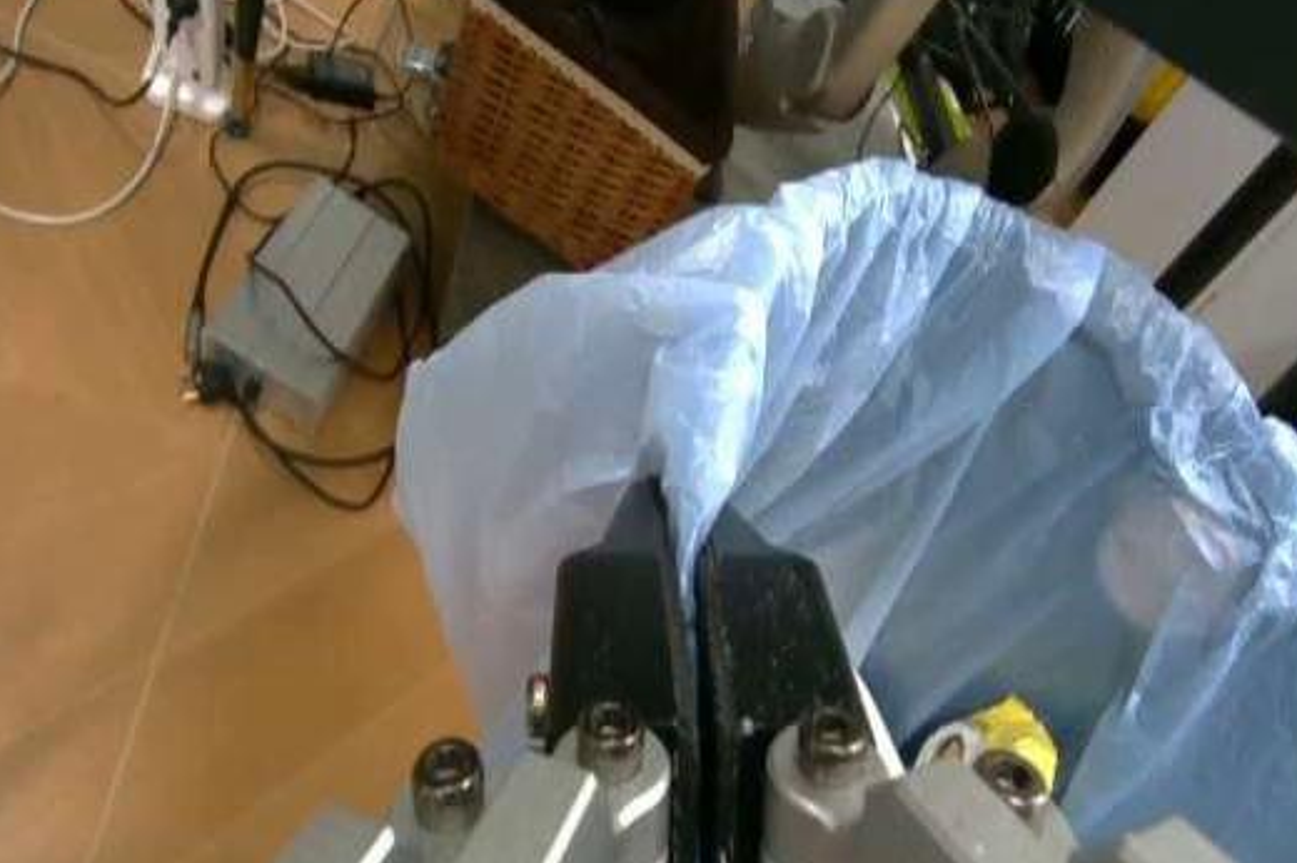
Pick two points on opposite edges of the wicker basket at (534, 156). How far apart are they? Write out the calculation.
Real size ≈ 17.1 cm
Edge pixels: (496, 206), (594, 80)
Size in the image = √((594 − 496)² + (206 − 80)²) = 160 px
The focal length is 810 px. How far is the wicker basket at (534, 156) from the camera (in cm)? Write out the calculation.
Depth = focal length × real size / size in the image = 810 × 17.1 / 160 = 86.6 cm
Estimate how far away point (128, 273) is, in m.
0.889
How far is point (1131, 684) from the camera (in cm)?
21.6
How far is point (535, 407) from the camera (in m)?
0.138
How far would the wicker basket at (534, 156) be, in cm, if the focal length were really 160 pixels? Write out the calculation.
Depth = focal length × real size / size in the image = 160 × 17.1 / 160 = 17.1 cm
